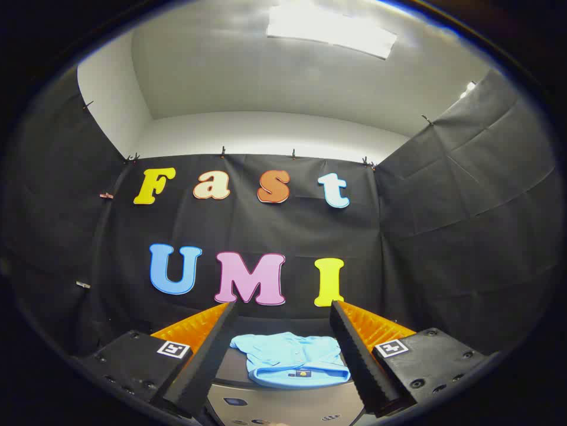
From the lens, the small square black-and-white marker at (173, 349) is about 0.058 m away.
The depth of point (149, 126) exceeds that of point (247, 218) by 0.888 m.
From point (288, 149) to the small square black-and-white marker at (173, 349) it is 1.583 m.
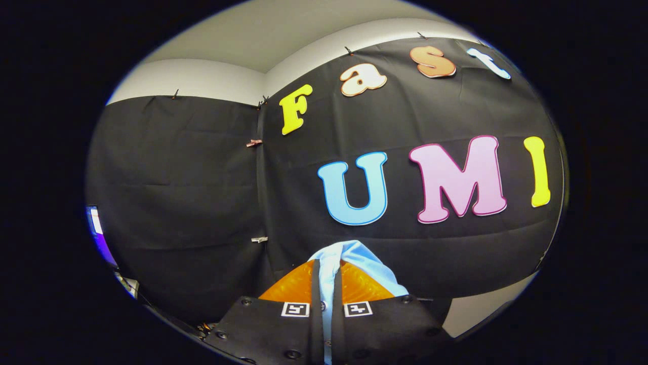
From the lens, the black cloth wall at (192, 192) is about 0.689 m away.
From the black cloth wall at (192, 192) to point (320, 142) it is 0.777 m.
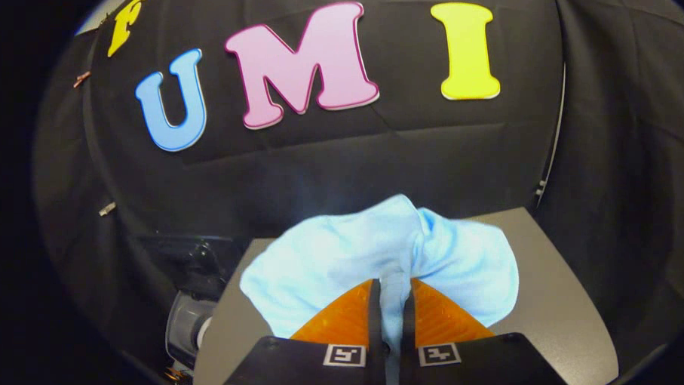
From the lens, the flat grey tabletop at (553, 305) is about 0.137 m away.
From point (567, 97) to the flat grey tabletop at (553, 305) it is 0.684 m.
